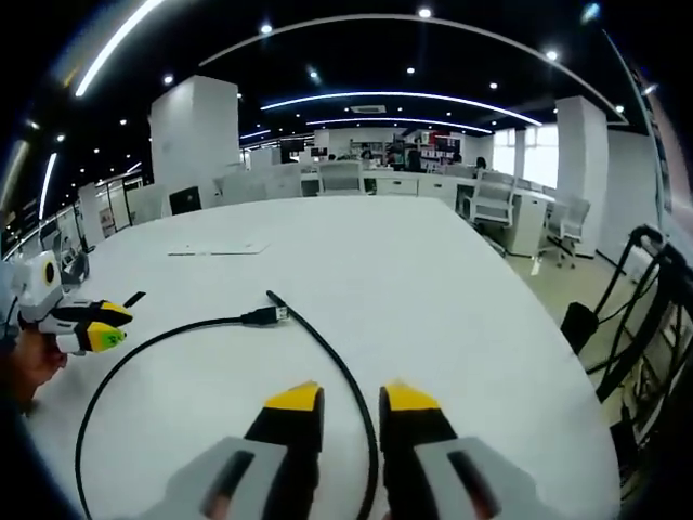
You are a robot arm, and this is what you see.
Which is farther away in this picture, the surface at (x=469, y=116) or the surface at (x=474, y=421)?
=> The surface at (x=469, y=116)
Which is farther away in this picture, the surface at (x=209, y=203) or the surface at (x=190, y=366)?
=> The surface at (x=209, y=203)
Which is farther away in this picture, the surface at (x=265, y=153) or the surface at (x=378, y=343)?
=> The surface at (x=265, y=153)
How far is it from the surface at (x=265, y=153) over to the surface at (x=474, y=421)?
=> 278.8 cm
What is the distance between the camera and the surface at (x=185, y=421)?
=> 12.0 cm
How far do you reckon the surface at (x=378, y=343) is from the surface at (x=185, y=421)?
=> 18.9 cm
